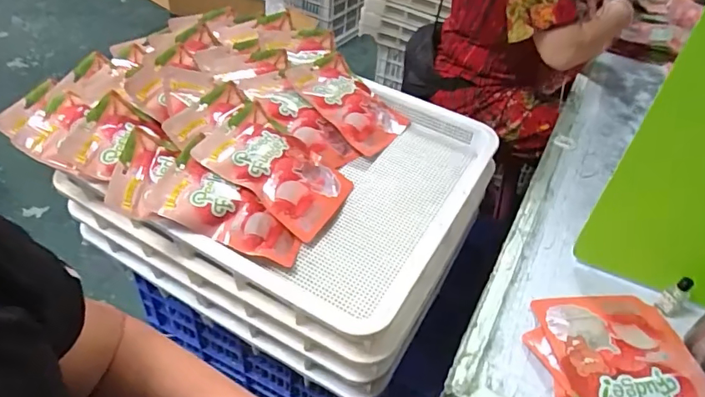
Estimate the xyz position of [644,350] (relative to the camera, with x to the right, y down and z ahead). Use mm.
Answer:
(346, 180, 576)

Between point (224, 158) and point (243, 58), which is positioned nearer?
point (224, 158)

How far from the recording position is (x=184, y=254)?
2.400 feet

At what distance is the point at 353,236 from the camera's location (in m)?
0.755

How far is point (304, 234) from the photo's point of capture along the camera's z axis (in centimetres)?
72.4

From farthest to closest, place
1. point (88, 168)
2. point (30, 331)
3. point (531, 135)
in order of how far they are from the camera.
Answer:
point (531, 135) > point (88, 168) > point (30, 331)

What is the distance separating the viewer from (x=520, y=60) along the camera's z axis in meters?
1.052

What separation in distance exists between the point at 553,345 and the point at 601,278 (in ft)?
0.518

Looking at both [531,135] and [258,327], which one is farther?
[531,135]

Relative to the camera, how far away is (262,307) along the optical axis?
69.5 centimetres

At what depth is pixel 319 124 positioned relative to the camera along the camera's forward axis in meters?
0.862

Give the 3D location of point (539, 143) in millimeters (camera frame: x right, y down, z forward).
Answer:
(426, -125, 1093)

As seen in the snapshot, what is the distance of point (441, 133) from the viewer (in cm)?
92.8

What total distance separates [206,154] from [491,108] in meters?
0.651

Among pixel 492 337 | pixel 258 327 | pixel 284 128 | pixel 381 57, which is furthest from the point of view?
pixel 381 57

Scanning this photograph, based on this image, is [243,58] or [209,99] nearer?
[209,99]

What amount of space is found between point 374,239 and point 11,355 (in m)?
0.542

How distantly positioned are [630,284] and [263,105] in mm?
624

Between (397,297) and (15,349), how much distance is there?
1.511 ft

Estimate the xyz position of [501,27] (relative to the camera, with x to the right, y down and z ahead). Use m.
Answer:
(0.297, -0.341, 0.946)

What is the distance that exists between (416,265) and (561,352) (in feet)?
0.693

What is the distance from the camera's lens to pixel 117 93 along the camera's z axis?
0.772 m

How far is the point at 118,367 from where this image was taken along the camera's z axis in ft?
1.302
